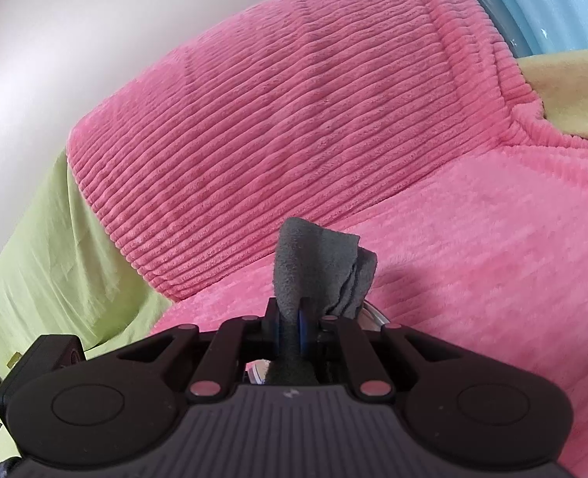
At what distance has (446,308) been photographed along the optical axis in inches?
8.67

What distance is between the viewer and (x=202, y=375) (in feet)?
0.197

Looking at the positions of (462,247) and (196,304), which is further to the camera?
(196,304)

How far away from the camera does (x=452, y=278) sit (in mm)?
243

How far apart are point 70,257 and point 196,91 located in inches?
19.63

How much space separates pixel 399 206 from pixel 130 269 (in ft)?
1.759

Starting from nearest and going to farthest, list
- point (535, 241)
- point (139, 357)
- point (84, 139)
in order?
point (139, 357)
point (535, 241)
point (84, 139)

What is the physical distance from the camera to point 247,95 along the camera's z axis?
0.402m

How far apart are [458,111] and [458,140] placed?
0.173 ft

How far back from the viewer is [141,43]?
503 mm

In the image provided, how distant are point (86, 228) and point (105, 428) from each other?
2.073ft

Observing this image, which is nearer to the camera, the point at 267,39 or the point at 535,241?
the point at 535,241

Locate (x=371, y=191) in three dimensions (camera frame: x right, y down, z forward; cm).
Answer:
(12.4, -7.6, 44.9)

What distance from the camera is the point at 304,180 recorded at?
1.441ft

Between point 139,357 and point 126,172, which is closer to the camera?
point 139,357

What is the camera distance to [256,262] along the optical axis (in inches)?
19.49

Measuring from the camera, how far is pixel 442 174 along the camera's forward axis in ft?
1.379

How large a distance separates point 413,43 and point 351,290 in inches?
17.49

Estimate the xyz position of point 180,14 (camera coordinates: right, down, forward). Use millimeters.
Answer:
(-264, -523, 487)

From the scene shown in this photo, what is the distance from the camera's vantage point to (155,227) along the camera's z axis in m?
0.474

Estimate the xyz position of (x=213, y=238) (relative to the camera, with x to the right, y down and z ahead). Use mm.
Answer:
(-136, -2, 481)

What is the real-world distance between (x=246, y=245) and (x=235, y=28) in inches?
15.04

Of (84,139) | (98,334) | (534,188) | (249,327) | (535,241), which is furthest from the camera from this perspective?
(98,334)
